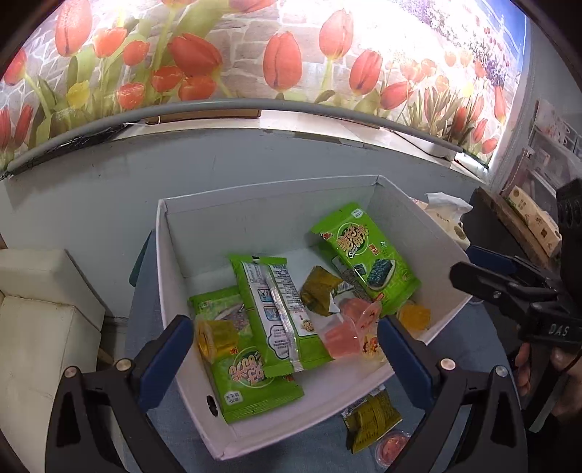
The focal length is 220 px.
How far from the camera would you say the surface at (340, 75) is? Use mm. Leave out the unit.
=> 274
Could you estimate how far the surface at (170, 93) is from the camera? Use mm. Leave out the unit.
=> 231
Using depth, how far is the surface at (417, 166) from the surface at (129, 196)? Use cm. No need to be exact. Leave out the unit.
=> 63
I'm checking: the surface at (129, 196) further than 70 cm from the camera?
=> No.
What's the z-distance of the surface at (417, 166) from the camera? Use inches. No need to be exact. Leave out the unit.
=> 17
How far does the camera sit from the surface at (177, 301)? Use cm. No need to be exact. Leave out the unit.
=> 17
